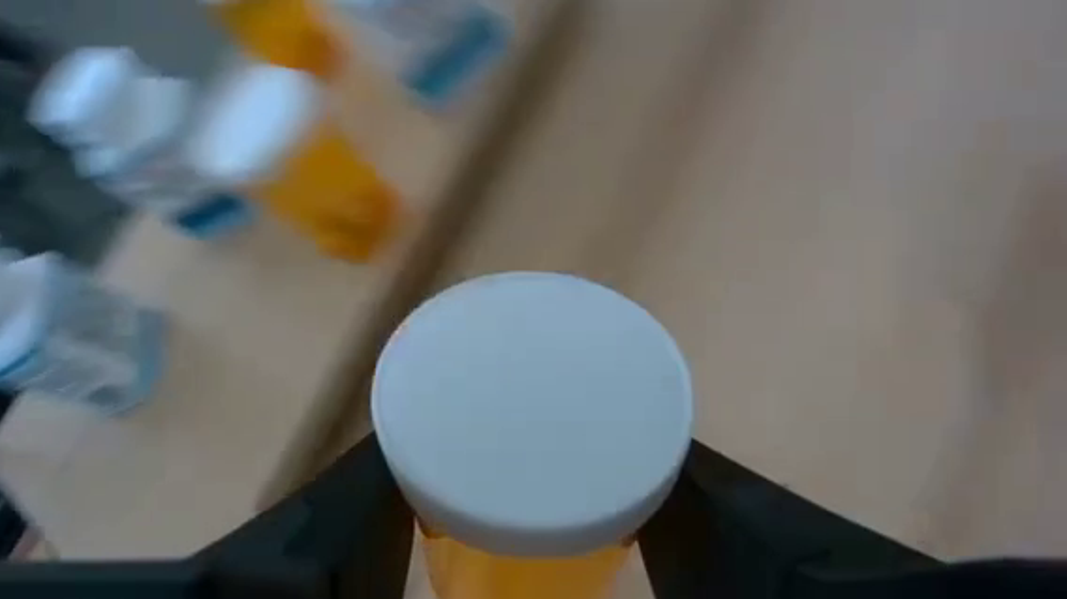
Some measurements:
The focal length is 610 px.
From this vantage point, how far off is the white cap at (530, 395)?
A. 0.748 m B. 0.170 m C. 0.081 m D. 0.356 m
C. 0.081 m
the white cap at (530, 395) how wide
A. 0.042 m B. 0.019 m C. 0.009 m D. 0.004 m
A. 0.042 m
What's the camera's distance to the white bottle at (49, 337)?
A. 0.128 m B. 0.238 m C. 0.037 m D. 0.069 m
B. 0.238 m
